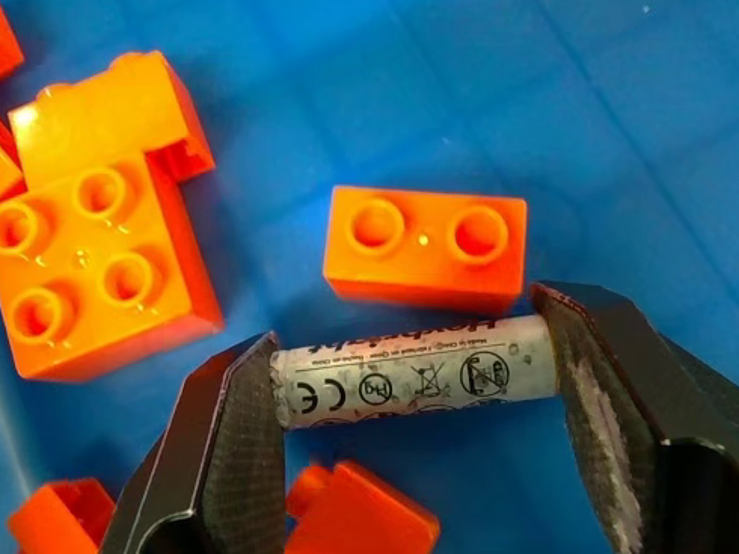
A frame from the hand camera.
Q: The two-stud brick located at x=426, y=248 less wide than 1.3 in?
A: yes
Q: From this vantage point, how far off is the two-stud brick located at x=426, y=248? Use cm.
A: 9.5 cm
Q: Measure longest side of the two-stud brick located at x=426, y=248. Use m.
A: 0.032 m
